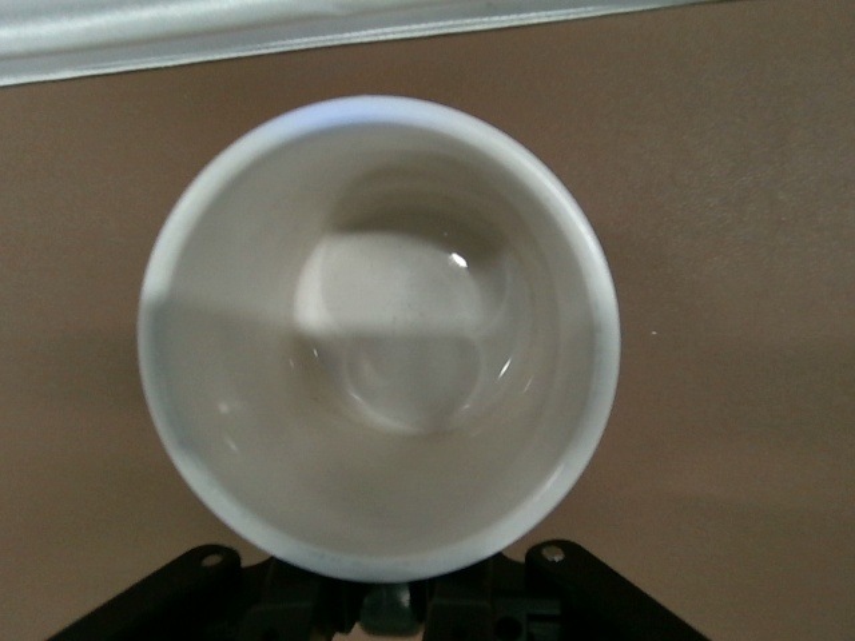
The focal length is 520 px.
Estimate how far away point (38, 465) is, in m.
0.210
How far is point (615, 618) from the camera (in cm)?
9.1
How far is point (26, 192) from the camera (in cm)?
20.7
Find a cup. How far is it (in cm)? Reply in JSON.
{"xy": [378, 327], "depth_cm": 17.8}
